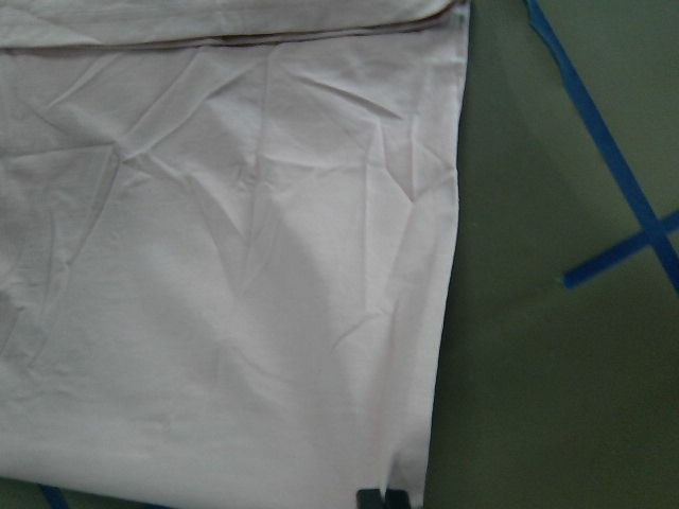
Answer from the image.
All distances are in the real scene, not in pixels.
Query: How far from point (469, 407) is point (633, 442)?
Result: ~9.7 centimeters
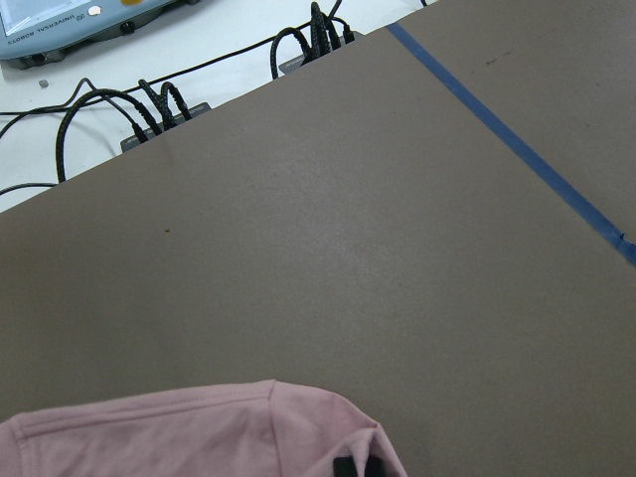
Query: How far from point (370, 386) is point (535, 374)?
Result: ~8.0 centimeters
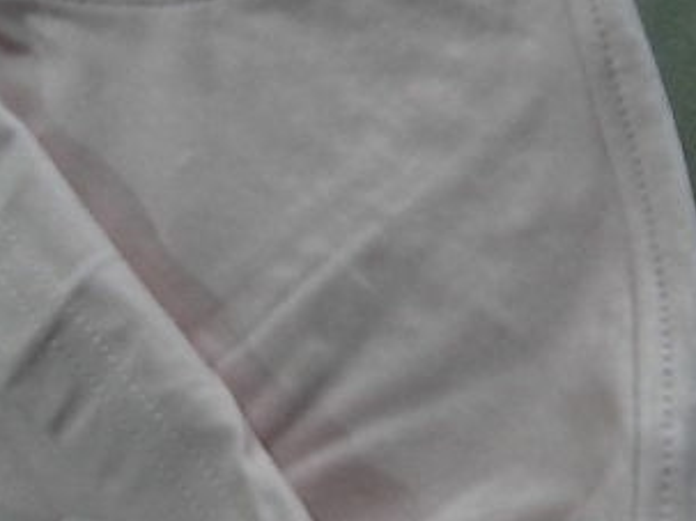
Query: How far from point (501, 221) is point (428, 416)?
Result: ~3.5 centimeters
